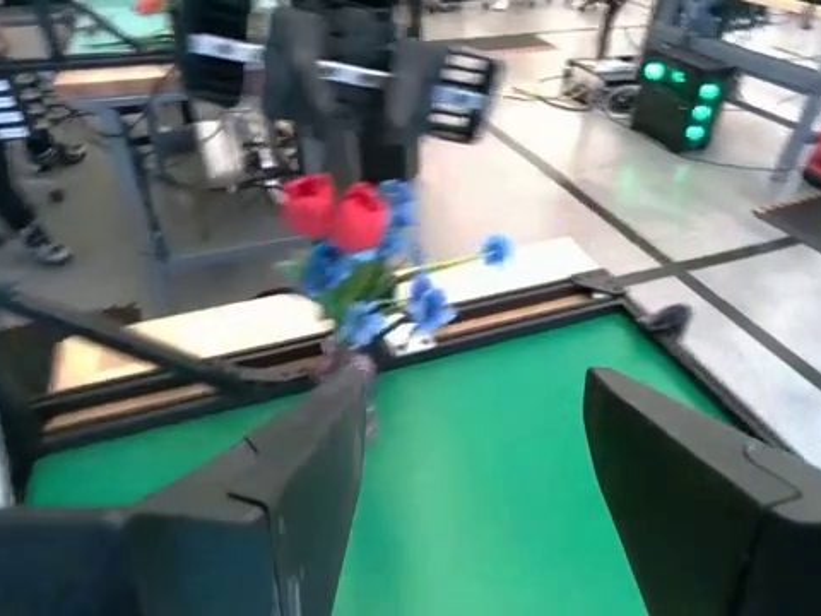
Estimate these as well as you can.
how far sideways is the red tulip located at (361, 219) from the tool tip Left 4.3 cm
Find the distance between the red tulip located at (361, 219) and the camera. 30.6 cm
